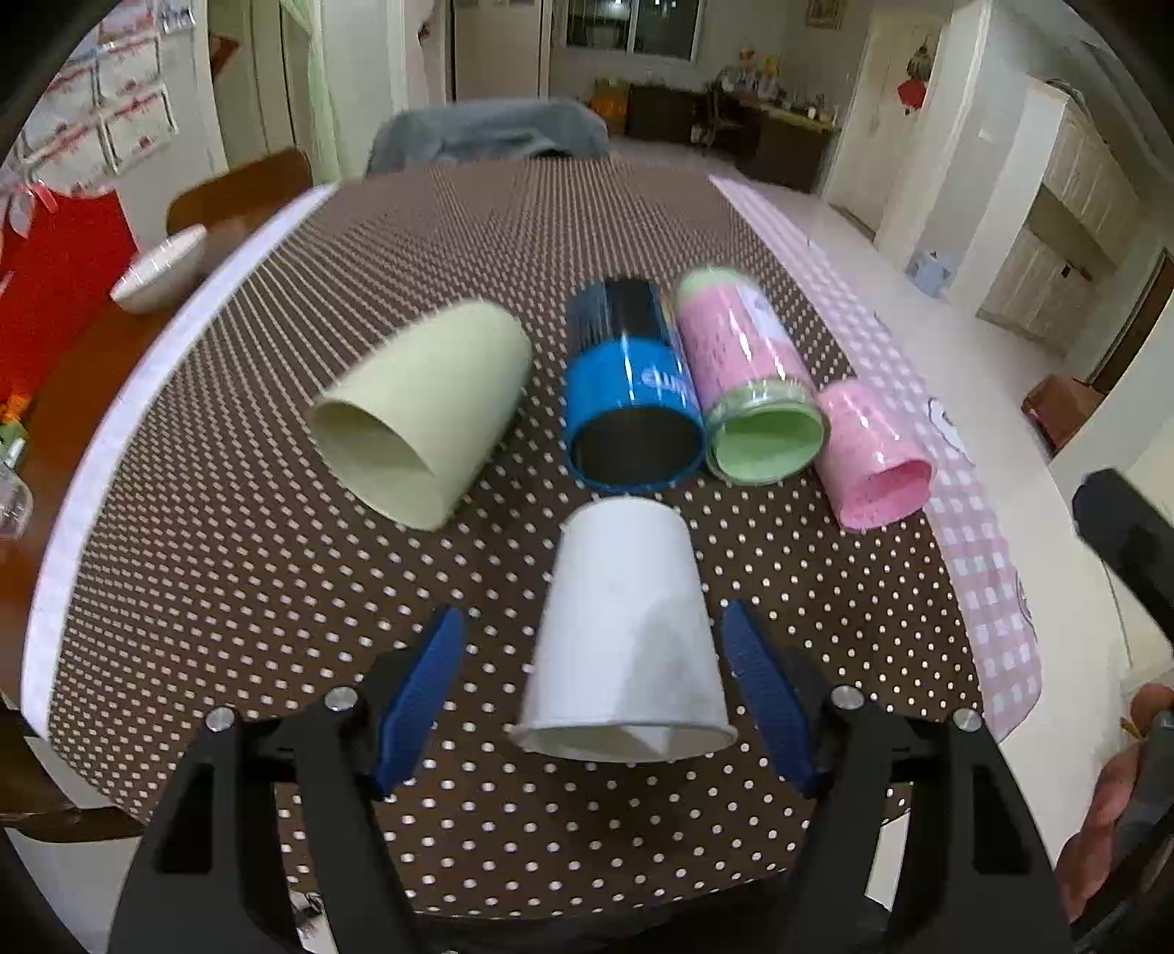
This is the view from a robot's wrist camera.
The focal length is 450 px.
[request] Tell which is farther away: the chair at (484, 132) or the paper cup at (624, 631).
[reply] The chair.
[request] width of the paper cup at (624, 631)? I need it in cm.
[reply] 6.0cm.
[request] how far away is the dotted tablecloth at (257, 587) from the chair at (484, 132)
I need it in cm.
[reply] 93.4cm.
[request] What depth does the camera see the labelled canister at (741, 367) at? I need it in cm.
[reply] 20.3cm.
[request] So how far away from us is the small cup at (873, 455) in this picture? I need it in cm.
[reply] 19.3cm.
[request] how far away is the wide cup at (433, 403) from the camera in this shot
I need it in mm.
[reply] 169mm.
